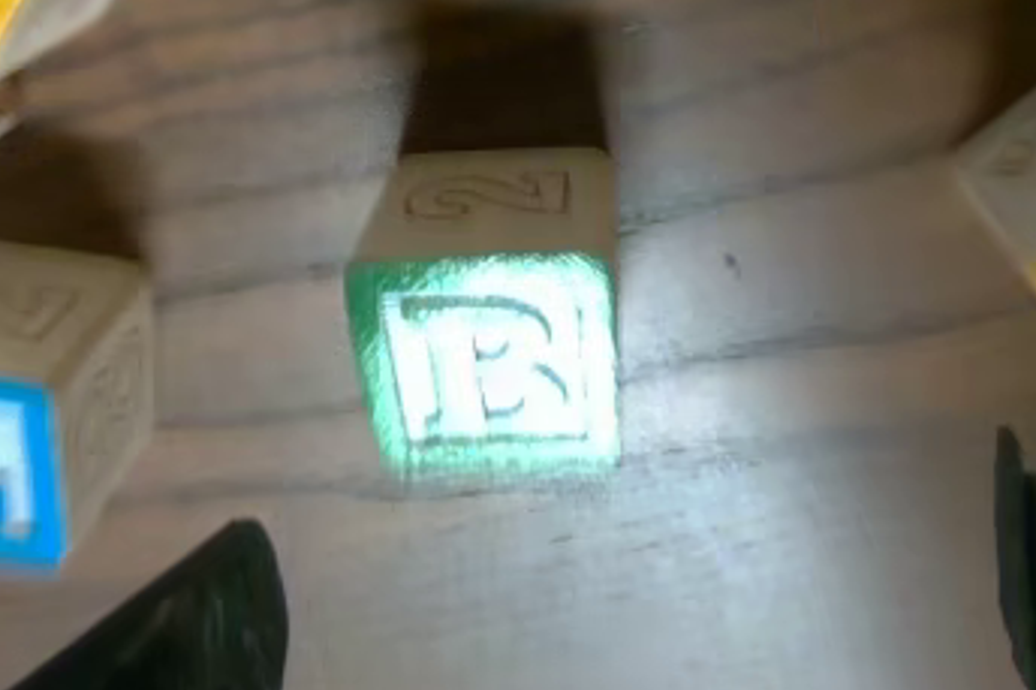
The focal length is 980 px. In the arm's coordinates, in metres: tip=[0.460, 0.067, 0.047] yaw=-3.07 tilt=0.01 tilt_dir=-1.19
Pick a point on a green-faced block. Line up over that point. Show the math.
Green-faced block: pixel (483, 266)
Going straight down, the gripper lands at: (612, 422)
Error right in the picture ≈ -0.015 m
Error up in the picture ≈ 0.021 m
Picture right, in the arm's axes = (cos(yaw), sin(yaw)) = (cos(-3.07), sin(-3.07)) = (-0.997, -0.072)
Picture up, in the arm's axes = (-sin(yaw), cos(yaw)) = (0.072, -0.997)
Move = error right × picture right + error up × picture up = -0.015 × (-0.997, -0.072) + 0.021 × (0.072, -0.997) = (0.016, -0.020) m
New position = tip + move = (0.460, 0.067) + (0.016, -0.020) = (0.476, 0.047) m
Distance to move = √(0.016² + (-0.020)²) = 0.026 m
Lined up to begin with (within 0.02 m)? 0.026 ≥ 0.02, so no
